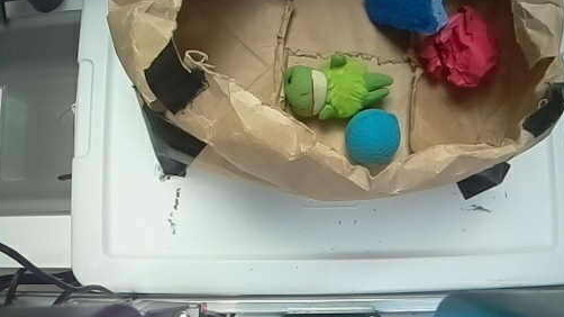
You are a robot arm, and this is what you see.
Operator: In a per-half count of items, which half's total, left or right, does the blue ball add to?
A) right B) left
Robot: A)
Operator: From the middle of the image, which direction, right or left, should a sideways sweep go so that it meets the blue ball on its way to the border?
A) left B) right
Robot: B)
